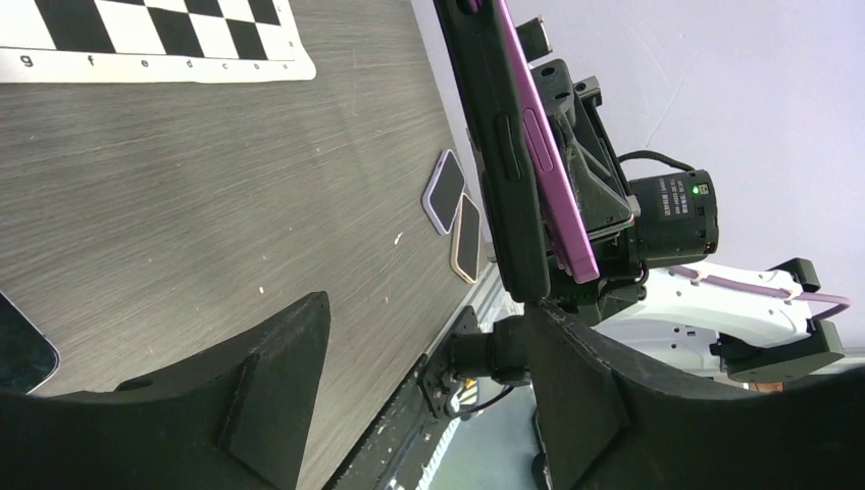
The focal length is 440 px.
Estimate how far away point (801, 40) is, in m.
0.60
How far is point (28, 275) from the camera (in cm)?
24.8
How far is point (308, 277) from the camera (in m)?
0.44
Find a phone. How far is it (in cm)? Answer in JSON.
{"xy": [446, 186], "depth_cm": 72.0}
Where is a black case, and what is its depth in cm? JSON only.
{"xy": [472, 31], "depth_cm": 9.8}
